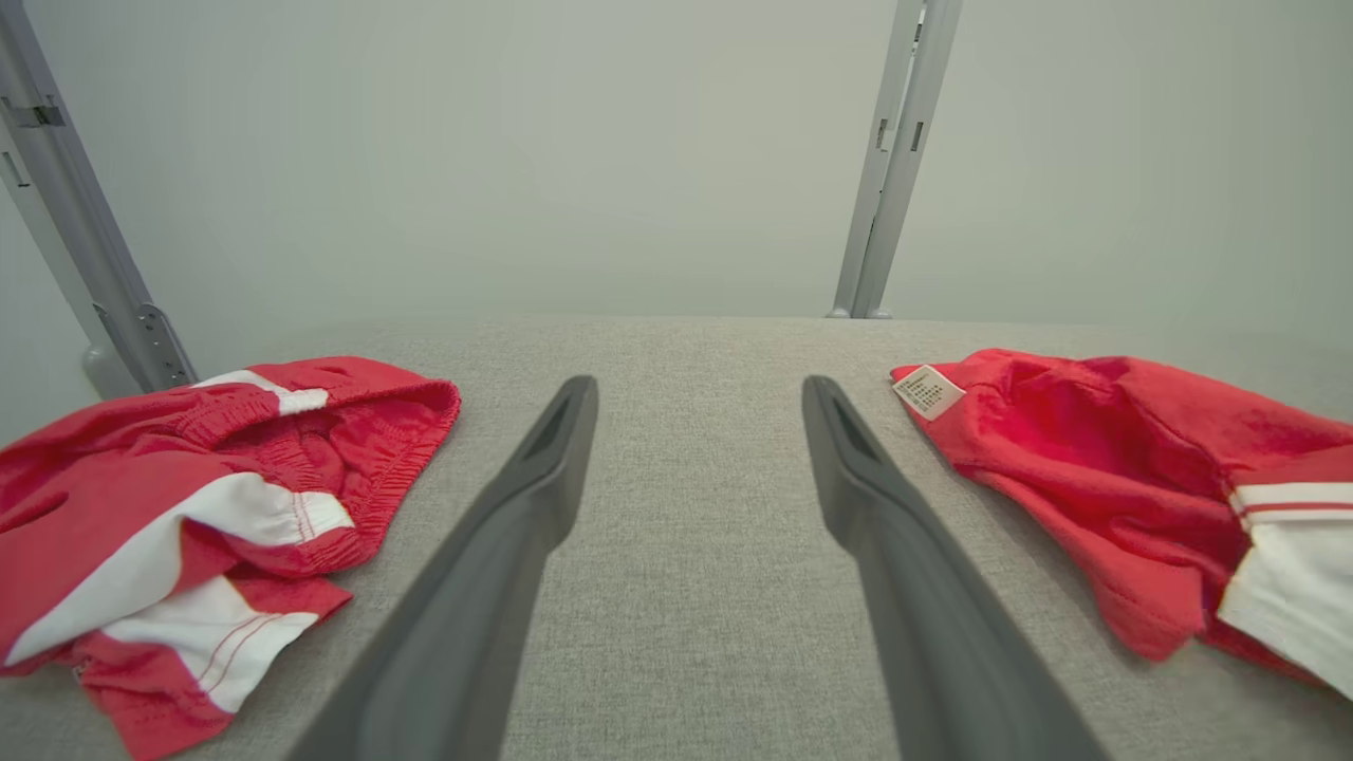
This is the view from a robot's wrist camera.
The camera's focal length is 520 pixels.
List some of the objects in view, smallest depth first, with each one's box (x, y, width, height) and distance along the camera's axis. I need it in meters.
red and white garment: [0, 357, 460, 402], 0.160 m
red and white garment: [891, 349, 462, 349], 0.204 m

